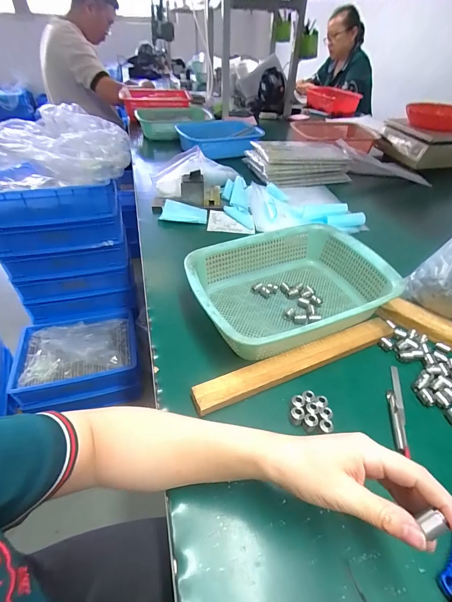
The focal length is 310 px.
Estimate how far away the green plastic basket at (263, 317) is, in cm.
49.8
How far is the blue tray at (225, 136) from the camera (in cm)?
113.0
